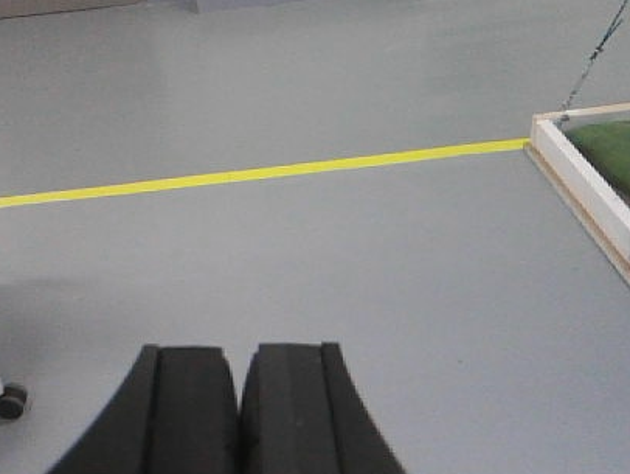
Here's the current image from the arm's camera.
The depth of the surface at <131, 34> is 3.14 m.
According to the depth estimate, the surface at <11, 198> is 2.06 m from the camera.
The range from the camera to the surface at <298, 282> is 1.65 m.
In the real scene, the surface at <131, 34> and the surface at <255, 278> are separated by 1.86 m, point to point.
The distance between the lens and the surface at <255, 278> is 1.67 m.
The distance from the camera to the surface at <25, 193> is 2.08 m.
